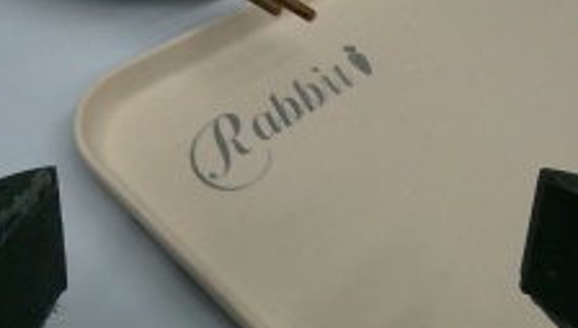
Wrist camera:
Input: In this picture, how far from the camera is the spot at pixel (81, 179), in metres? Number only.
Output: 0.186
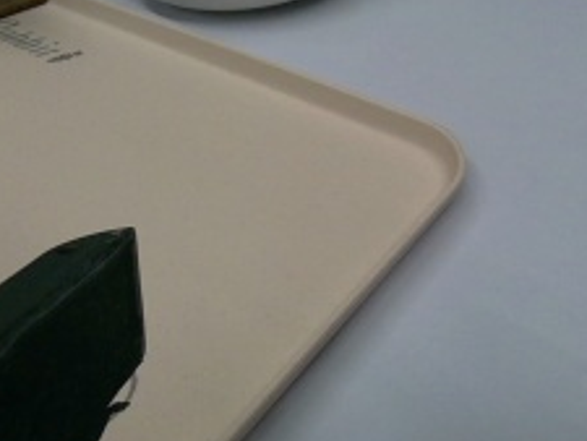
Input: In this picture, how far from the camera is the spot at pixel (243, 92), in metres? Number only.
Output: 0.302
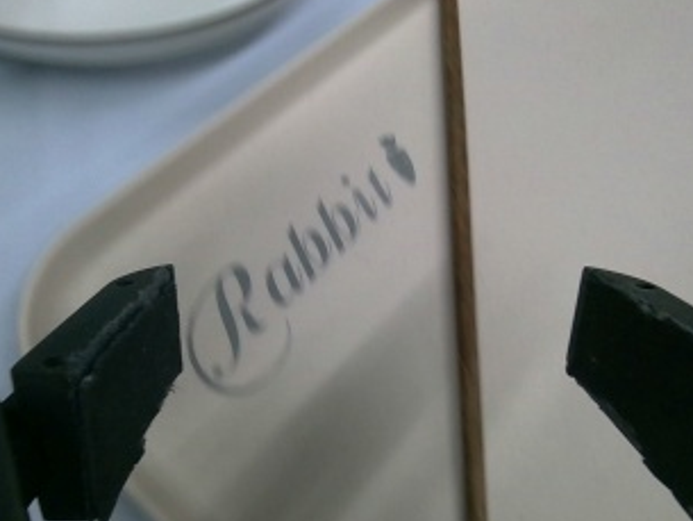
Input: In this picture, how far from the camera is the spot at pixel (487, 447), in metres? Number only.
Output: 0.138
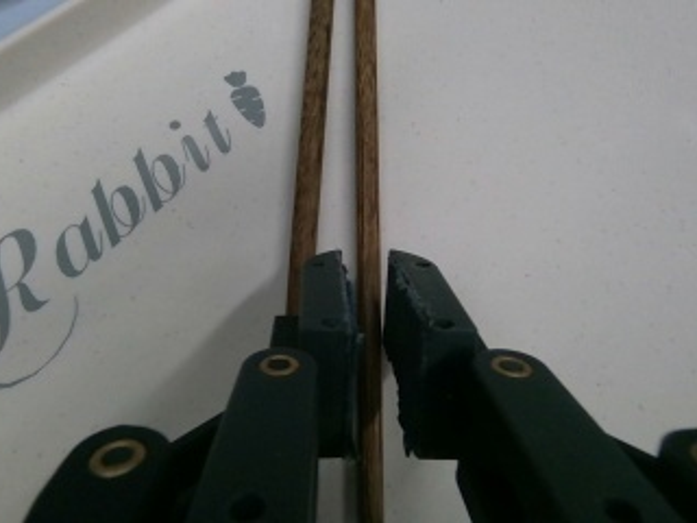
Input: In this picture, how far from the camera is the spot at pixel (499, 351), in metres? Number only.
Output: 0.074
